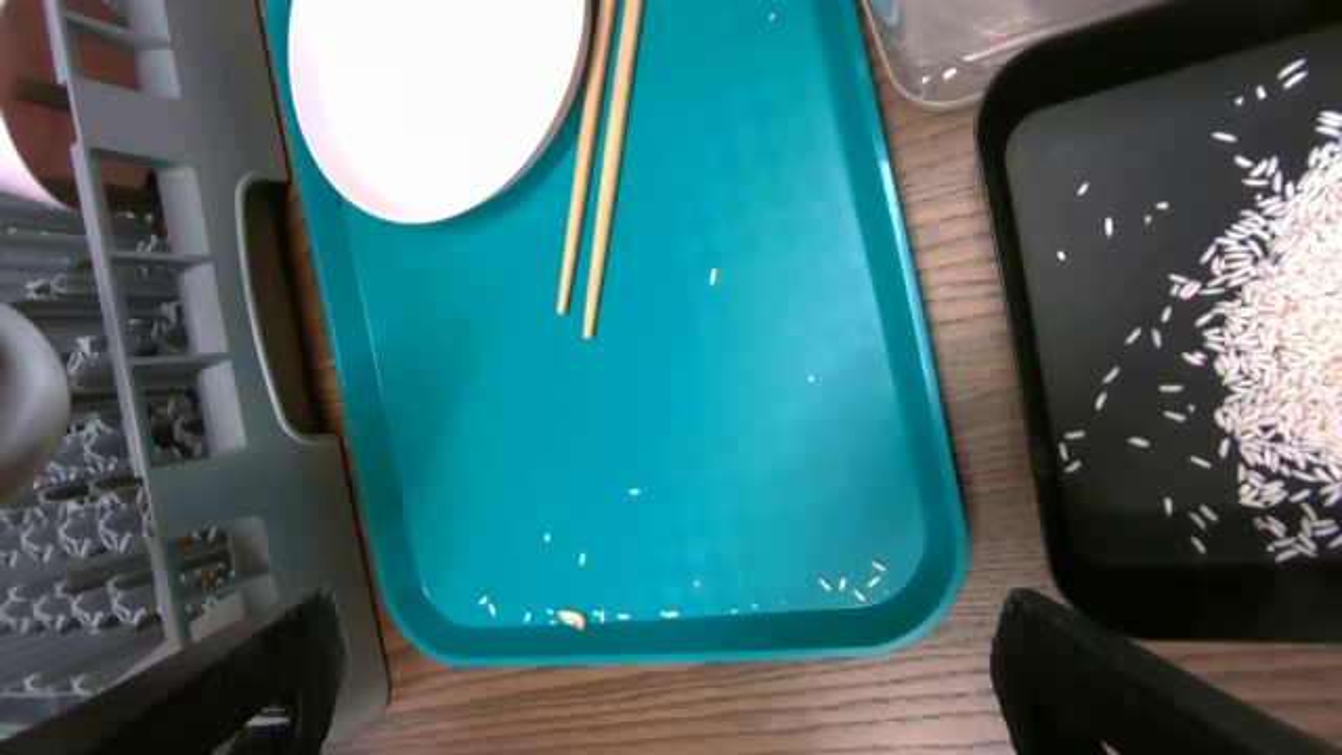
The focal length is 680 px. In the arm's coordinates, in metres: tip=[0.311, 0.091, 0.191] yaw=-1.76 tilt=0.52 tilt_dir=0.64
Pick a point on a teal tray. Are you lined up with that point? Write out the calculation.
Teal tray: pixel (655, 472)
Going straight down, the gripper lands at: (858, 425)
Offset right in the image ≈ -0.089 m
Offset up in the image ≈ -0.028 m
Image right, in the arm's axes = (cos(yaw), sin(yaw)) = (cos(-1.76), sin(-1.76)) = (-0.188, -0.982)
Image up, in the arm's axes = (-sin(yaw), cos(yaw)) = (0.982, -0.188)
Move = offset right × image right + offset up × image up = -0.089 × (-0.188, -0.982) + (-0.028) × (0.982, -0.188) = (-0.011, 0.093) m
Goal = tip + move = (0.311, 0.091) + (-0.011, 0.093) = (0.300, 0.184) m
Length of the move = √((-0.011)² + 0.093²) = 0.094 m
Lined up (within 0.02 m)? 0.094 ≥ 0.02, so no
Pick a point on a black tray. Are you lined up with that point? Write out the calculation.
Black tray: pixel (1112, 101)
Going straight down, the gripper lands at: (858, 425)
Offset right in the image ≈ 0.081 m
Offset up in the image ≈ 0.117 m
Image right, in the arm's axes = (cos(yaw), sin(yaw)) = (cos(-1.76), sin(-1.76)) = (-0.188, -0.982)
Image up, in the arm's axes = (-sin(yaw), cos(yaw)) = (0.982, -0.188)
Move = offset right × image right + offset up × image up = 0.081 × (-0.188, -0.982) + 0.117 × (0.982, -0.188) = (0.100, -0.102) m
Goal = tip + move = (0.311, 0.091) + (0.100, -0.102) = (0.411, -0.011) m
Length of the move = √(0.100² + (-0.102)²) = 0.143 m
Lined up (within 0.02 m)? 0.143 ≥ 0.02, so no
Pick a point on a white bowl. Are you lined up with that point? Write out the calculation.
White bowl: pixel (435, 82)
Going straight down, the gripper lands at: (858, 425)
Offset right in the image ≈ -0.215 m
Offset up in the image ≈ 0.161 m
Image right, in the arm's axes = (cos(yaw), sin(yaw)) = (cos(-1.76), sin(-1.76)) = (-0.188, -0.982)
Image up, in the arm's axes = (-sin(yaw), cos(yaw)) = (0.982, -0.188)
Move = offset right × image right + offset up × image up = -0.215 × (-0.188, -0.982) + 0.161 × (0.982, -0.188) = (0.199, 0.181) m
Goal = tip + move = (0.311, 0.091) + (0.199, 0.181) = (0.510, 0.272) m
Length of the move = √(0.199² + 0.181²) = 0.269 m
Lined up (within 0.02 m)? 0.269 ≥ 0.02, so no
